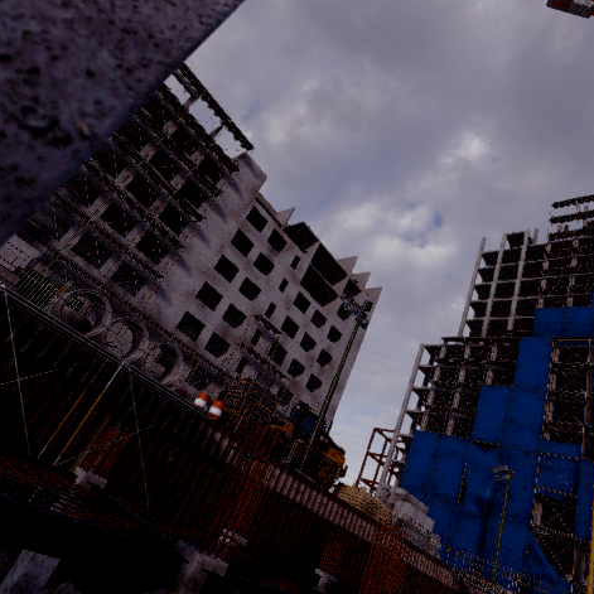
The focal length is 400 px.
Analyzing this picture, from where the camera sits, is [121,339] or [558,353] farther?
[558,353]

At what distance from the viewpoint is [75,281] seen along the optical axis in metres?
37.9

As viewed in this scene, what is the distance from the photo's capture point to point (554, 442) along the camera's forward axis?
46172mm

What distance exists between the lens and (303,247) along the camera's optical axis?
59.8m

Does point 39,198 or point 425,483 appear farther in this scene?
point 425,483

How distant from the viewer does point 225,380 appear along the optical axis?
4526 cm

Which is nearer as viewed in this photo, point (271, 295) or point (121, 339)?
point (121, 339)

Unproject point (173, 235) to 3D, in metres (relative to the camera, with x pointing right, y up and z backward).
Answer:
(-12.33, 6.11, -40.28)

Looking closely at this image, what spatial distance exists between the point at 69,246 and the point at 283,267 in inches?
984

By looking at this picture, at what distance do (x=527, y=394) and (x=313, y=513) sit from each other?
138 ft

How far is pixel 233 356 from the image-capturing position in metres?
46.3

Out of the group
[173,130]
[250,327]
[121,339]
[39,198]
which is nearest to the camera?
[39,198]

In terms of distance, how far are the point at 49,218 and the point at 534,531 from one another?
196ft

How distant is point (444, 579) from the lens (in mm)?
29220

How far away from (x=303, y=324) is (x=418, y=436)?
23.1 m

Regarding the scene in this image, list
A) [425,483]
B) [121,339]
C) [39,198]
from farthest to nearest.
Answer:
[425,483] > [121,339] > [39,198]

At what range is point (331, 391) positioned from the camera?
76.0ft

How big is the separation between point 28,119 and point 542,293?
249ft

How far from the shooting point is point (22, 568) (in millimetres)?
8434

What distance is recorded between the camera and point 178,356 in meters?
16.6

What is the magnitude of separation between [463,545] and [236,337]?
115 feet

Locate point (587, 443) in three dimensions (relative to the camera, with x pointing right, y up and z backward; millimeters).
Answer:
(33077, -16741, -45680)

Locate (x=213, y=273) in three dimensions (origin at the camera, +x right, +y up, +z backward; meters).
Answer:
(-9.37, 2.65, -45.29)
